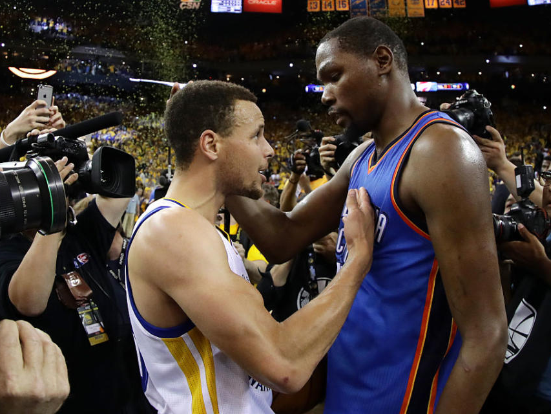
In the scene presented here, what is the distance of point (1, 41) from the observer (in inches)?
680

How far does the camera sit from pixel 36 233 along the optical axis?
6.52 ft

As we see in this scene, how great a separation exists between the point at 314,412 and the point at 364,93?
7.80 feet

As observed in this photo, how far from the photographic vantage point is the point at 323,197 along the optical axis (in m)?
2.03

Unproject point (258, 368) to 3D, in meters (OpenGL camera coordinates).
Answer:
(-0.04, -0.40, -1.16)

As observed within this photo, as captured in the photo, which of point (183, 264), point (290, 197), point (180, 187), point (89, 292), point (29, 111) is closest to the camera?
point (183, 264)

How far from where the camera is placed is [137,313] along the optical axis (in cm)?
135

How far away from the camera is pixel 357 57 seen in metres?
1.64

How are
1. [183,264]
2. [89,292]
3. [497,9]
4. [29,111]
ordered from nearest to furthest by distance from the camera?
[183,264]
[89,292]
[29,111]
[497,9]

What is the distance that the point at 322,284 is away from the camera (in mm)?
2810

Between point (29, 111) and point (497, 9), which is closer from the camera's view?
point (29, 111)

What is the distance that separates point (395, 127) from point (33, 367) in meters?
1.32

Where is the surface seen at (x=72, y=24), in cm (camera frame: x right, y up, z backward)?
(-785, 701, -1797)

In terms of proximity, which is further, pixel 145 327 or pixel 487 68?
pixel 487 68

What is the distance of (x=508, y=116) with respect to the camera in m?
19.4

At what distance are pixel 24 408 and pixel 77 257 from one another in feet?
5.21

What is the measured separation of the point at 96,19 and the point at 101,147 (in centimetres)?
1932

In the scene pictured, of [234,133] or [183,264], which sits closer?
[183,264]

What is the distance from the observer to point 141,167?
1326cm

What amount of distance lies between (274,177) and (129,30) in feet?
34.3

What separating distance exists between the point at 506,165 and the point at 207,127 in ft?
4.97

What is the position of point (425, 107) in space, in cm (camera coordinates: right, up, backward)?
(55, 36, -172)

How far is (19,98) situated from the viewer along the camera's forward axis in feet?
59.5
